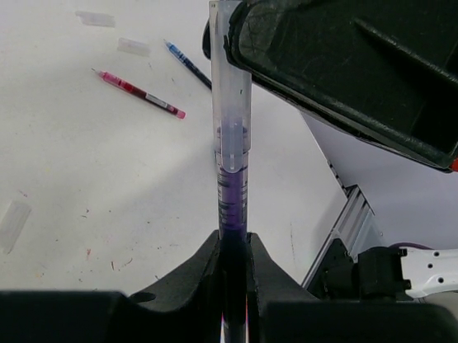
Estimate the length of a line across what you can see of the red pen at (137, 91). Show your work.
Actual size ~ 12.3 cm
Edge pixels: (92, 69), (185, 115)
Apparent size = sqrt((185 - 92)**2 + (115 - 69)**2) = 104 px
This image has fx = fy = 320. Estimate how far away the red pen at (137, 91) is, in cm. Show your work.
Depth = focal length * actual size / apparent size = 320 * 12.3 / 104 = 37.8 cm
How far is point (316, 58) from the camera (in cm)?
8.3
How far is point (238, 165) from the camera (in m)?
0.099
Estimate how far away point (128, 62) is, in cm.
40.9
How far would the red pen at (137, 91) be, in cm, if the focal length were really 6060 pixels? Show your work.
Depth = focal length * actual size / apparent size = 6060 * 12.3 / 104 = 716.7 cm
